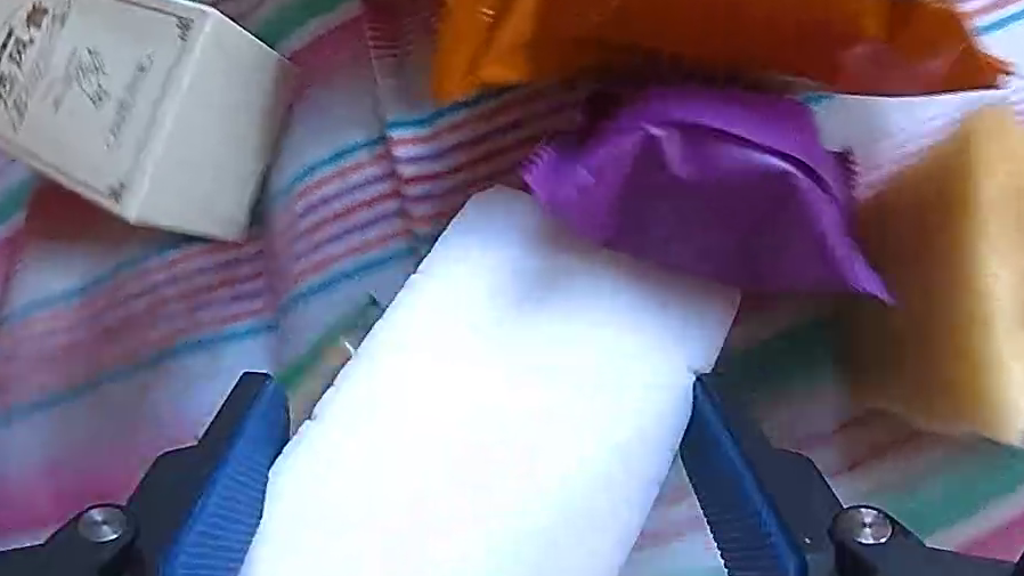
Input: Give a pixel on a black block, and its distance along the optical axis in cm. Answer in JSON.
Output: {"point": null, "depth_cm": null}
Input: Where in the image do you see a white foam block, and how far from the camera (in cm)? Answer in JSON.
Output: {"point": [487, 471], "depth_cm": 10.6}
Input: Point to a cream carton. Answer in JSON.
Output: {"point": [122, 95]}
